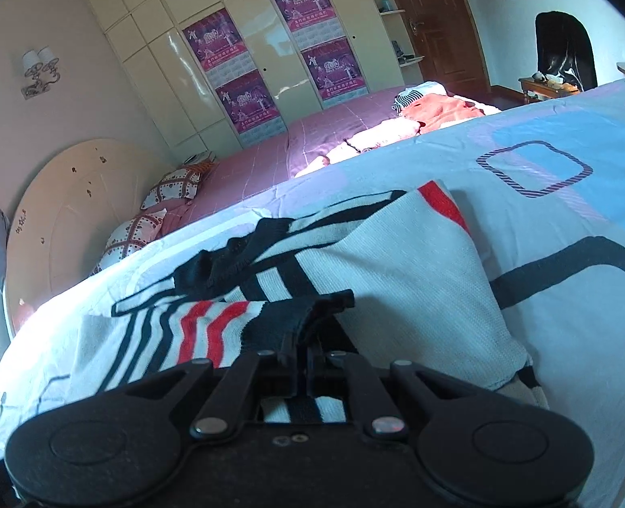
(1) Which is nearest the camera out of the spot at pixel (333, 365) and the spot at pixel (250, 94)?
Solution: the spot at pixel (333, 365)
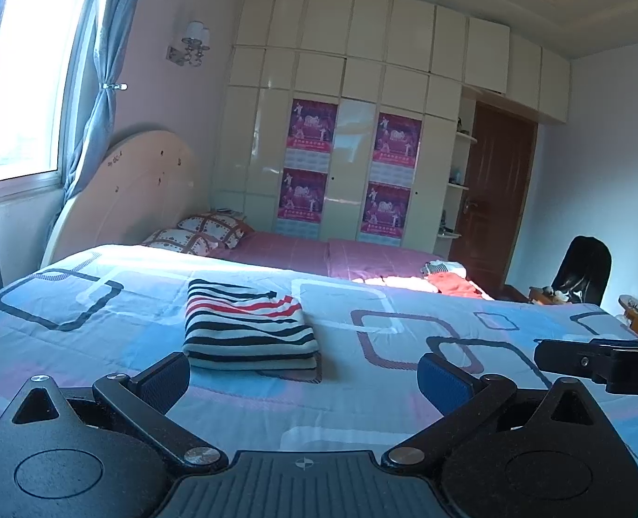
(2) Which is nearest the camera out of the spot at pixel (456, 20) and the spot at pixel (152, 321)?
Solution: the spot at pixel (152, 321)
